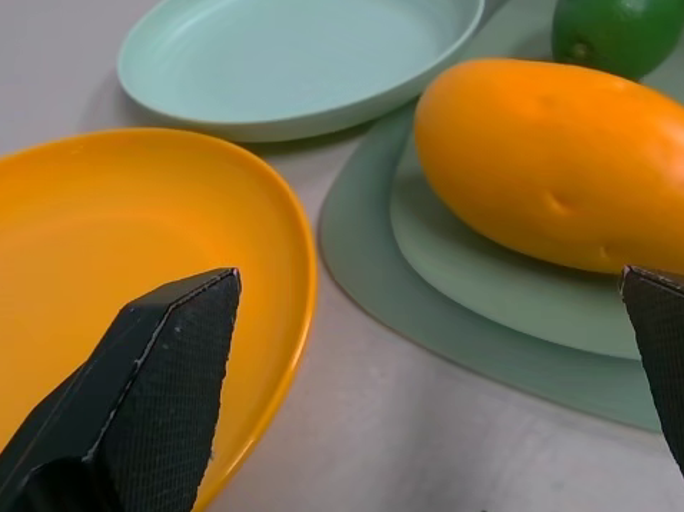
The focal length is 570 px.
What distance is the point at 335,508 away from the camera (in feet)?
0.49

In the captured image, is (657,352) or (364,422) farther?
(364,422)

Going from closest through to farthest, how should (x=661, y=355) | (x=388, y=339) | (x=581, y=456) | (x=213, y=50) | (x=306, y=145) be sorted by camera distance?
(x=661, y=355) → (x=581, y=456) → (x=388, y=339) → (x=306, y=145) → (x=213, y=50)

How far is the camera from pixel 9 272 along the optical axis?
0.23 metres

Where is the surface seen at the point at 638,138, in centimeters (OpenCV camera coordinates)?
(7.5, -3.0, 13.5)

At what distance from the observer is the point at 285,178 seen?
230 mm

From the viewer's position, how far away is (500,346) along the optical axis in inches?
6.41

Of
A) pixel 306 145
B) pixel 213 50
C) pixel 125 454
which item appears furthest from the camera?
pixel 213 50

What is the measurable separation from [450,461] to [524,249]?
63 mm

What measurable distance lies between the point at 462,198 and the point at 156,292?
0.10 meters

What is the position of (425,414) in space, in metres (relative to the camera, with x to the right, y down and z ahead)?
(0.024, 0.044, 0.158)

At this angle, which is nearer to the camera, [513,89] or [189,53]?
[513,89]

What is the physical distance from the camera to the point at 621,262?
0.479 feet

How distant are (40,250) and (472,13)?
0.21m

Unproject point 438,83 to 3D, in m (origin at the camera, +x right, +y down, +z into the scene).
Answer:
(0.030, -0.053, 0.171)

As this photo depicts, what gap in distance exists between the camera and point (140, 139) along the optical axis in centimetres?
23.3

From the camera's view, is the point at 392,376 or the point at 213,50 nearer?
the point at 392,376

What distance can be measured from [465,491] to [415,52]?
20.2 centimetres

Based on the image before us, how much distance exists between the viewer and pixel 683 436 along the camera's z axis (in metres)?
0.08

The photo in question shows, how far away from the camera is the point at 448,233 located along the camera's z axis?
0.19 meters

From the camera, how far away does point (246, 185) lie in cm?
20.9

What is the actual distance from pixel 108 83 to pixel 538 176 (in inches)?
10.59
